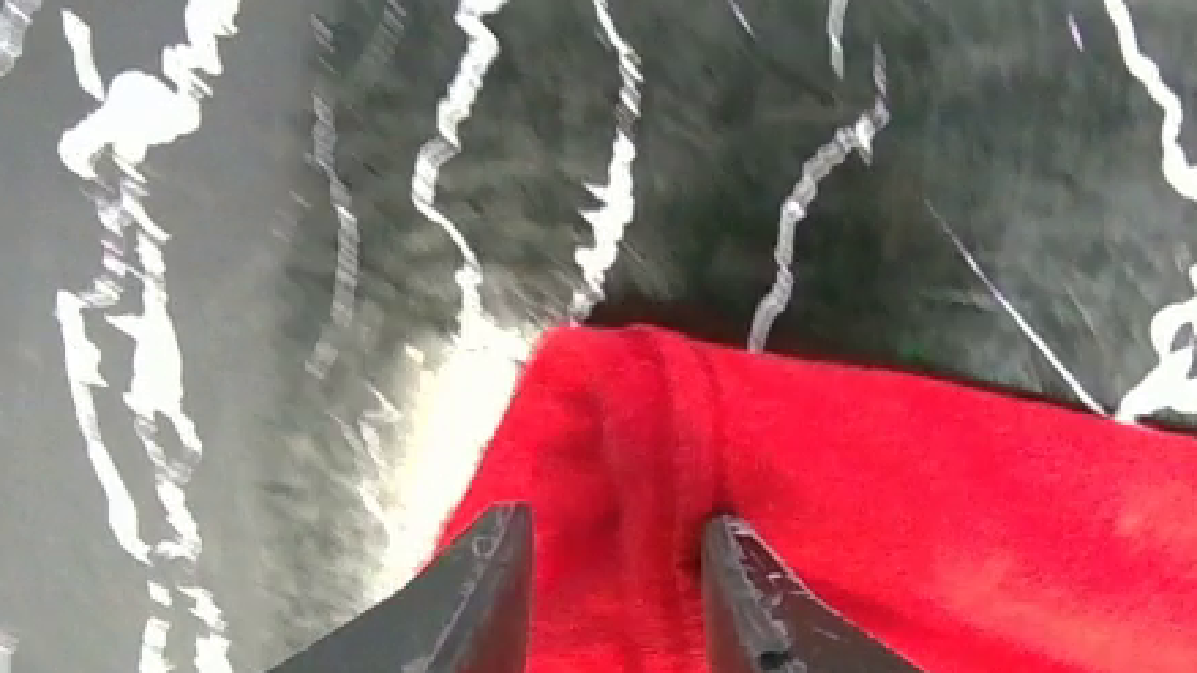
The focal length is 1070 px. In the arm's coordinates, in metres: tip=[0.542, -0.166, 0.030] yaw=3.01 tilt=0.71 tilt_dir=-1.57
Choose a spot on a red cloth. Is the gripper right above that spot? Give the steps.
Red cloth: pixel (1075, 568)
Spot straight below the gripper: (618, 531)
Error right in the image: about 0.064 m
Error up in the image: about -0.003 m
Image right, in the arm's axes = (cos(yaw), sin(yaw)) = (cos(3.01), sin(3.01)) = (-0.991, 0.131)
Image up, in the arm's axes = (-sin(yaw), cos(yaw)) = (-0.131, -0.991)
Move = error right * image right + error up * image up = 0.064 * (-0.991, 0.131) + (-0.003) * (-0.131, -0.991) = (-0.063, 0.011) m
Target = tip + move = (0.542, -0.166) + (-0.063, 0.011) = (0.479, -0.155) m
Length of the move = sqrt((-0.063)^2 + 0.011^2) = 0.064 m
Lined up (within 0.02 m)? 0.064 >= 0.02, so no
